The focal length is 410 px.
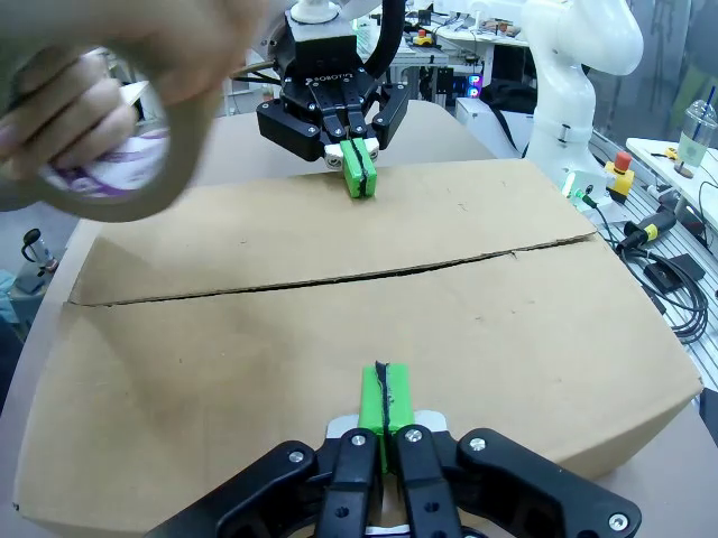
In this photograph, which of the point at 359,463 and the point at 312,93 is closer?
the point at 359,463

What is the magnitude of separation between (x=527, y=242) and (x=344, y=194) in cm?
12.9

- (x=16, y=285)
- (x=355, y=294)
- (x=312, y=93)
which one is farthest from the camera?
(x=16, y=285)

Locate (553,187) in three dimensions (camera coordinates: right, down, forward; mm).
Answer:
(157, -68, 292)

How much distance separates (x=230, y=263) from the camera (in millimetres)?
229

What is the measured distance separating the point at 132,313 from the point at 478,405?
0.589ft

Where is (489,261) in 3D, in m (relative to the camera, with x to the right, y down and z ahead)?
(0.077, -0.007, 0.226)

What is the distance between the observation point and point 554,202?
27.7 cm

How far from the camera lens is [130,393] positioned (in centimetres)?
15.2

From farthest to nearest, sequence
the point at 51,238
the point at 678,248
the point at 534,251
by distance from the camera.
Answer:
the point at 51,238
the point at 678,248
the point at 534,251

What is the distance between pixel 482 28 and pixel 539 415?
2292 millimetres

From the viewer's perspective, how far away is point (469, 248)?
0.775 ft

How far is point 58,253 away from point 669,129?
13.006 ft

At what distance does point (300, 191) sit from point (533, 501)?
0.251 metres

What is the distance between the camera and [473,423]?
0.487ft

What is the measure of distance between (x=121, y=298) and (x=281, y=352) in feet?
0.345

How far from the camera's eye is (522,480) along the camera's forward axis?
0.081m

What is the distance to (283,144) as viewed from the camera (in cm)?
29.3

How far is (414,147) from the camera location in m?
0.581

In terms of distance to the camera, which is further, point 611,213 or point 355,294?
point 611,213

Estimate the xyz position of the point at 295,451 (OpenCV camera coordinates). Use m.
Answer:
(-0.016, 0.046, 0.098)

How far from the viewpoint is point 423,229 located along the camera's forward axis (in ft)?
0.823

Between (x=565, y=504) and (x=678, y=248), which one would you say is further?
(x=678, y=248)
